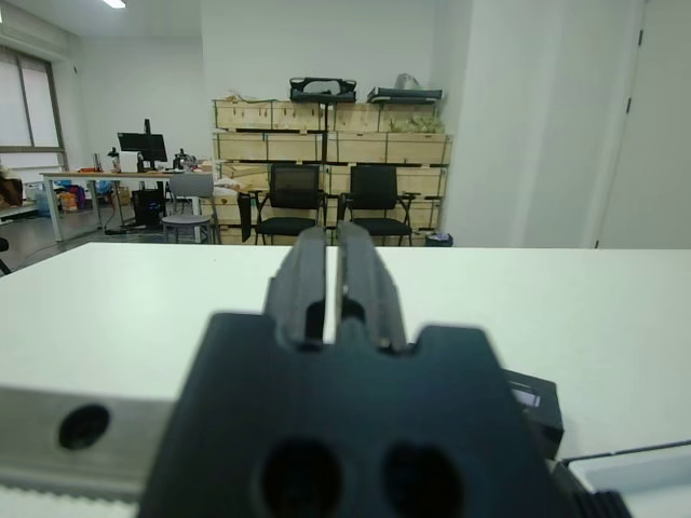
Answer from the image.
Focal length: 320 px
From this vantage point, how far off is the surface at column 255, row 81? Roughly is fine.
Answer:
287 centimetres
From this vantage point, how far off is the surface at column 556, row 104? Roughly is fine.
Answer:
212 centimetres
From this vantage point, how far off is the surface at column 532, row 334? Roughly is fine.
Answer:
35 centimetres
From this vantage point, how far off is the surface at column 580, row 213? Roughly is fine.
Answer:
228 centimetres
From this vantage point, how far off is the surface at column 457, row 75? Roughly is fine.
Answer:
228 centimetres
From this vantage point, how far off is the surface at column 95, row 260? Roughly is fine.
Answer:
55 centimetres
